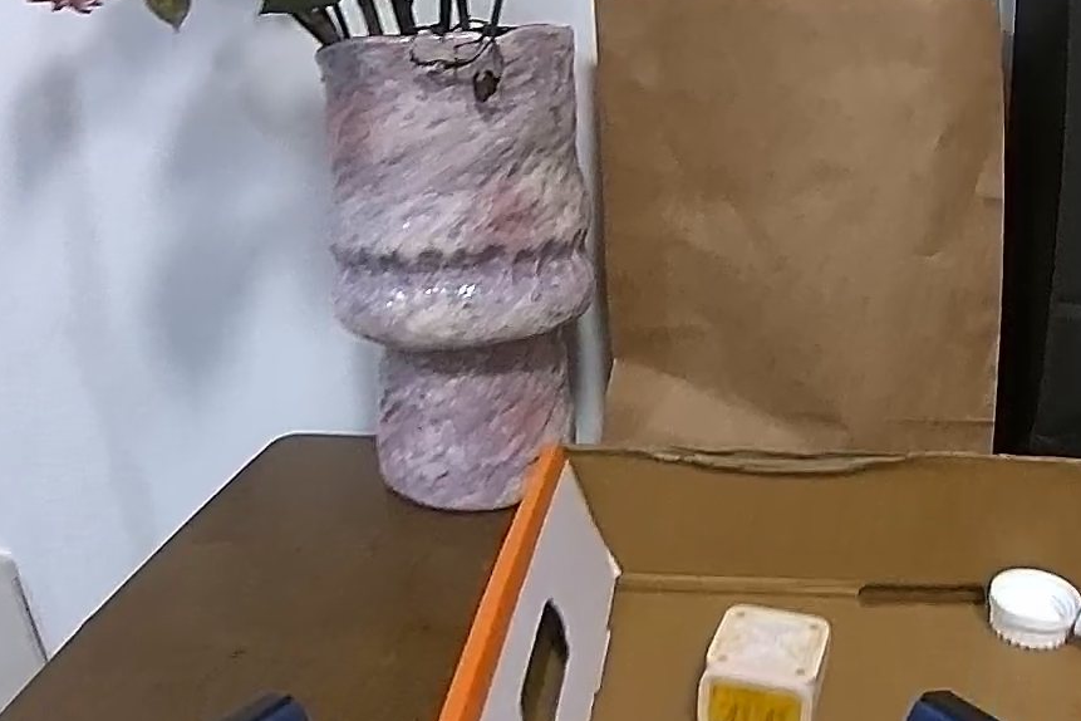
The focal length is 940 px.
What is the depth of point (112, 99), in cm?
55.2
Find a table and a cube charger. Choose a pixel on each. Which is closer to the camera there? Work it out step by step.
Table: pixel (265, 624), depth ≈ 40.6 cm
Cube charger: pixel (761, 680), depth ≈ 31.6 cm
Compare the depths: 31.6 < 40.6
Closer: cube charger
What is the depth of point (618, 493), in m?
0.407
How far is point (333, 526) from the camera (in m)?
0.489
